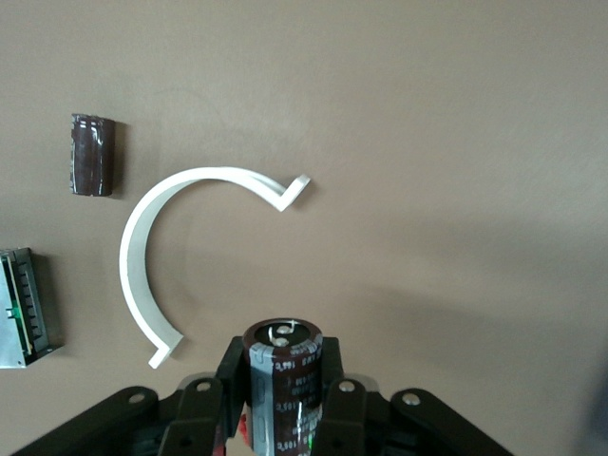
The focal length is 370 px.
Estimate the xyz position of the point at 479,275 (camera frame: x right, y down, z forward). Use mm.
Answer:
(128, 33, 273)

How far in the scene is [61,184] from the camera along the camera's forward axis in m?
0.316

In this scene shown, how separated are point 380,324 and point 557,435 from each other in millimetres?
160

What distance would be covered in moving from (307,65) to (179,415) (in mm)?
244

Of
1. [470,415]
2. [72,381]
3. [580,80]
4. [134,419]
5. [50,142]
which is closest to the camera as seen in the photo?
[134,419]

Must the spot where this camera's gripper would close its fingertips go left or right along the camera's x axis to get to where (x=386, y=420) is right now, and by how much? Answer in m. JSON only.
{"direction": "right", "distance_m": 0.034}

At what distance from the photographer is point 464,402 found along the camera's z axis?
29.0 cm

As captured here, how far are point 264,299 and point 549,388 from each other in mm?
230

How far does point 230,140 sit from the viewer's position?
0.286m

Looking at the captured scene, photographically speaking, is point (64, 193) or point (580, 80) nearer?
point (580, 80)

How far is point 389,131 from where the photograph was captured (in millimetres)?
267

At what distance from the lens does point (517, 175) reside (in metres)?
0.258

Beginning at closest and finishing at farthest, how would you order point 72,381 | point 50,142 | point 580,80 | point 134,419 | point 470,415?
point 134,419 → point 580,80 → point 470,415 → point 50,142 → point 72,381

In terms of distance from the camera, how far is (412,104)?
262 millimetres

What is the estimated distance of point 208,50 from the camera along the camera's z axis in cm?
27.8

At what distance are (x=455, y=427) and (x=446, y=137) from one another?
213mm

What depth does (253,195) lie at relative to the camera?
290 millimetres

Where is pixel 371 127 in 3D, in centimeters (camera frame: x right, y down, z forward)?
(4.7, -7.6, 26.9)

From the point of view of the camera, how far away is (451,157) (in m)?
0.263

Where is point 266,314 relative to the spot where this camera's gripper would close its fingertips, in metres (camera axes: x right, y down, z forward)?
(-0.023, 0.006, 0.140)

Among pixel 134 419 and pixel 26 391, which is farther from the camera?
pixel 26 391

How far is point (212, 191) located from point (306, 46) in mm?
131

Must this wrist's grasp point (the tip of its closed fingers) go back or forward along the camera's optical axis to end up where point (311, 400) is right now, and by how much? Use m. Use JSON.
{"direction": "back", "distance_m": 0.032}

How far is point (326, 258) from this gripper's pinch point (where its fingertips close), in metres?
0.134

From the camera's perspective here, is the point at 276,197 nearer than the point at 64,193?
Yes

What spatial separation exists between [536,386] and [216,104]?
12.88 inches

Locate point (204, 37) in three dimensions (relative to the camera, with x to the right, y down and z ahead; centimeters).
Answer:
(-7.8, -14.8, 27.8)
